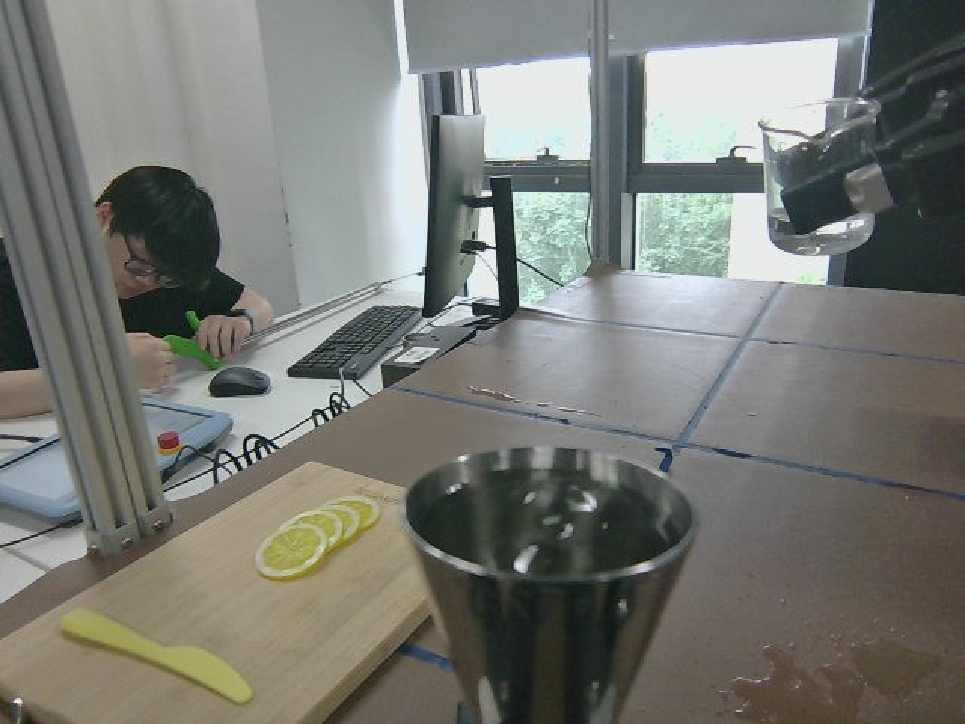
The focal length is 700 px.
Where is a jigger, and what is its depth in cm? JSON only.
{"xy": [551, 549], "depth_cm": 14.4}
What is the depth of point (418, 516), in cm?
12.8
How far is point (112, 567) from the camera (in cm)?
58.3
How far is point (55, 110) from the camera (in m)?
0.512
